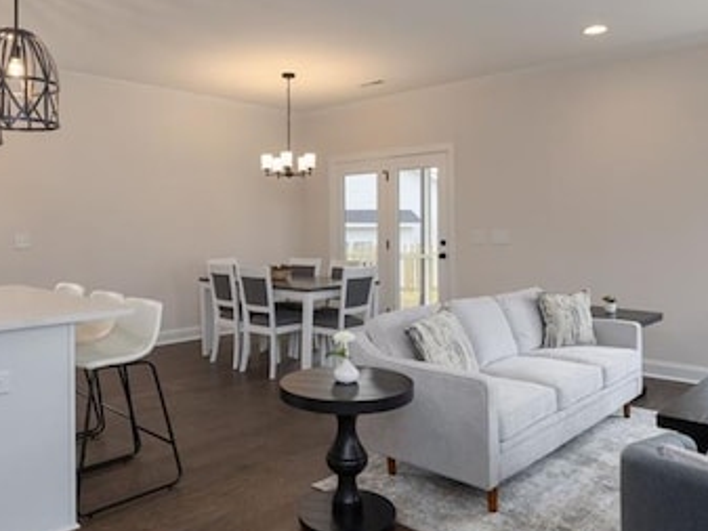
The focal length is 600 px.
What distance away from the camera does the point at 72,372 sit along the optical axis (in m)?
2.75

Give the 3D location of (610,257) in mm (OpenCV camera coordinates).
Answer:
(2343, -86, 5380)

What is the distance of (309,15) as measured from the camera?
435cm

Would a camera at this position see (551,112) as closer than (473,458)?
No

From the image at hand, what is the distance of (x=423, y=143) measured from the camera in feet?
22.2

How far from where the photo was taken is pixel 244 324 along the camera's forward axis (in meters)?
5.57

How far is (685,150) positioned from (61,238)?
5810 millimetres

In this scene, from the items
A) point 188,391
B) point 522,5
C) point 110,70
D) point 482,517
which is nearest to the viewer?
point 482,517

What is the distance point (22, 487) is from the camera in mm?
2615

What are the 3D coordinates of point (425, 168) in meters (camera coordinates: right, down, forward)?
(0.83, -1.12, 6.81)

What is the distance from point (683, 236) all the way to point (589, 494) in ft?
9.56

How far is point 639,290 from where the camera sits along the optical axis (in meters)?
5.23

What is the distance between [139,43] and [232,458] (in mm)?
3500

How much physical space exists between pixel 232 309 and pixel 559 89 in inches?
148

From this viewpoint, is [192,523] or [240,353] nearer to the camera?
[192,523]

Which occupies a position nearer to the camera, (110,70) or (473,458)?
(473,458)

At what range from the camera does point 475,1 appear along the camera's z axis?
4.06 m

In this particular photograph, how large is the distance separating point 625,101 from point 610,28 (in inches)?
33.6

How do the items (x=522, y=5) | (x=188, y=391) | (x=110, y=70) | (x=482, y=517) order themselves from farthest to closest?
(x=110, y=70)
(x=188, y=391)
(x=522, y=5)
(x=482, y=517)

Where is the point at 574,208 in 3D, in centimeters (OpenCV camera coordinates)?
(210, -55, 559)

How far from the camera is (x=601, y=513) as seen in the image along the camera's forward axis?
2779 millimetres

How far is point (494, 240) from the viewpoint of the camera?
6.23m

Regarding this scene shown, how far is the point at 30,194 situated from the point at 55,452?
3876 millimetres
